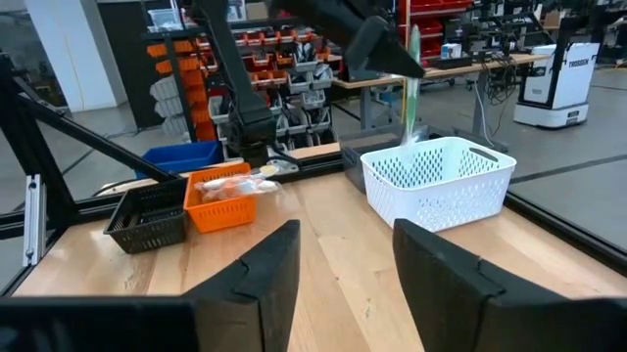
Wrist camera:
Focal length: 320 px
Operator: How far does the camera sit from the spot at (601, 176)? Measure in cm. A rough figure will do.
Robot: I'd estimate 224 centimeters.
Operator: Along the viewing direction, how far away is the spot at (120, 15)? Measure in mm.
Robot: About 3267 millimeters from the camera.
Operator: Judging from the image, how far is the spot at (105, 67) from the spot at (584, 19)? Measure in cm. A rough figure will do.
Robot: About 540 centimeters.
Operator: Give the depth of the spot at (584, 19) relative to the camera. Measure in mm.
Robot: Approximately 2797 millimeters.
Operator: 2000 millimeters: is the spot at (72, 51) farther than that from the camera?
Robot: Yes
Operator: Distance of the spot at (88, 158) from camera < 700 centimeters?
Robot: Yes
